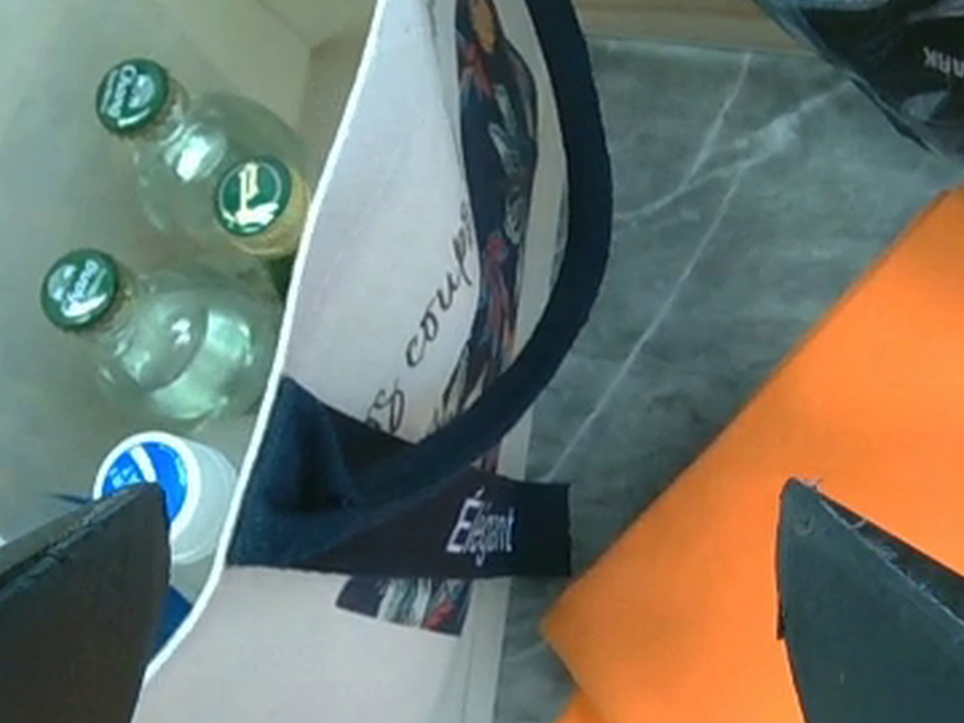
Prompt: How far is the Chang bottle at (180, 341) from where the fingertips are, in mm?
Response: 230

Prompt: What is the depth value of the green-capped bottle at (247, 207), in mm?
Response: 295

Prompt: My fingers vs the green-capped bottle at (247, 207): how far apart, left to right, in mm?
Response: left by 67

